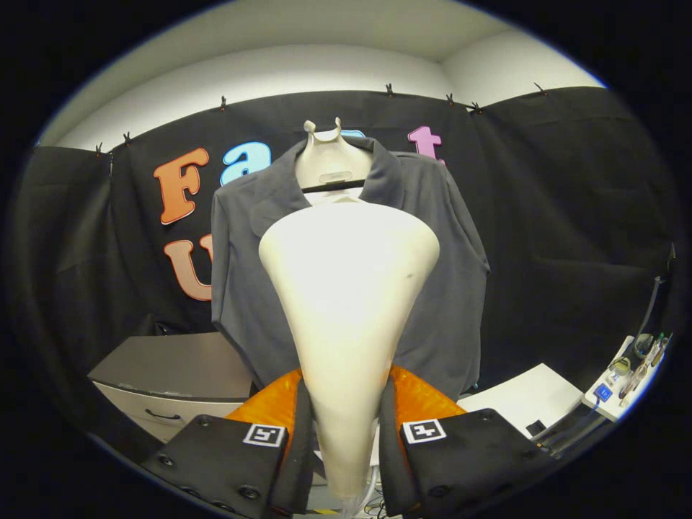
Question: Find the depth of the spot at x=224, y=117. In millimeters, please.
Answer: approximately 741 millimetres

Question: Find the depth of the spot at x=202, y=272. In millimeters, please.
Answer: approximately 909 millimetres

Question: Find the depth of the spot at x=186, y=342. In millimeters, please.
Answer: approximately 506 millimetres

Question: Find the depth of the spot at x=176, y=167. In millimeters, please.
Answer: approximately 747 millimetres

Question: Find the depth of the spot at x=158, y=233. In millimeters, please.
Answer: approximately 807 millimetres

